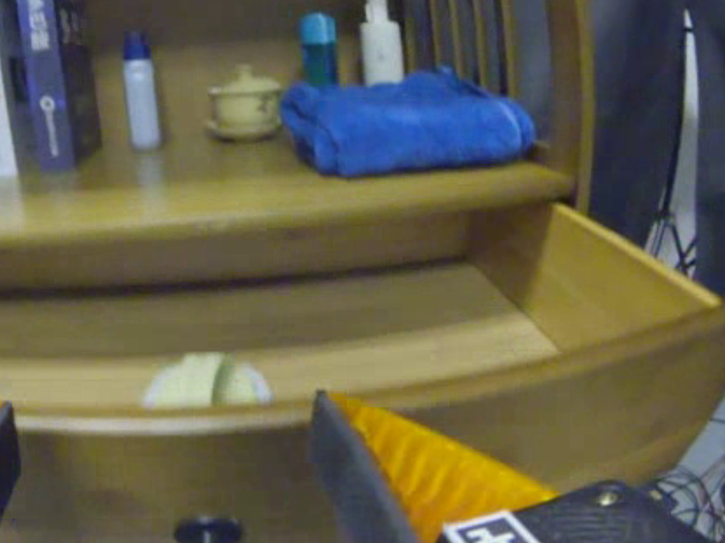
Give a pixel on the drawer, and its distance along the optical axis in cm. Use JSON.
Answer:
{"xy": [605, 397], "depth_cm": 21.6}

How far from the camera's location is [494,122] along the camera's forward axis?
0.419m

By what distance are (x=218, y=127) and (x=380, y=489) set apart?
51.5 centimetres

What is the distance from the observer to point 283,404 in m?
0.183

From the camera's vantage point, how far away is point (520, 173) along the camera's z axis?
1.389 feet

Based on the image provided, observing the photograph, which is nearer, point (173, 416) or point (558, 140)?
point (173, 416)

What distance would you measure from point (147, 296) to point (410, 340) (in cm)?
23.2

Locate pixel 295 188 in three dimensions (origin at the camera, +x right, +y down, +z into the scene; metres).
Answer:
(-0.046, -0.066, 0.393)

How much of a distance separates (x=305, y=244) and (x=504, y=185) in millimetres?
190

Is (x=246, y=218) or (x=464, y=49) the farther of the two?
(x=464, y=49)

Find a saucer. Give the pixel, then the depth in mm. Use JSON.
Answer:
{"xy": [243, 105], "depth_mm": 532}

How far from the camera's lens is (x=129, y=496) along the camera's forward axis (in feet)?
0.591

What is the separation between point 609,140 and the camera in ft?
2.938

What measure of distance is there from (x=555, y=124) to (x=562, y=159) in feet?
0.098

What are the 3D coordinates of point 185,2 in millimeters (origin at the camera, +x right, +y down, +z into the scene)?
(-187, -357, 567)

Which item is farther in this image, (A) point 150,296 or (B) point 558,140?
(A) point 150,296

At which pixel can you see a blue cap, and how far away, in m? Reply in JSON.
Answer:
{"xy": [138, 46], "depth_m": 0.500}

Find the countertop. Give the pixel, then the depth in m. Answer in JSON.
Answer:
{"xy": [152, 206], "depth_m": 0.357}

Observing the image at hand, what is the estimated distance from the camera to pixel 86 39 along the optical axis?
1.724ft

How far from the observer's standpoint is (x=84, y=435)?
6.35 inches

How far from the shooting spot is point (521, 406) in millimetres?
201
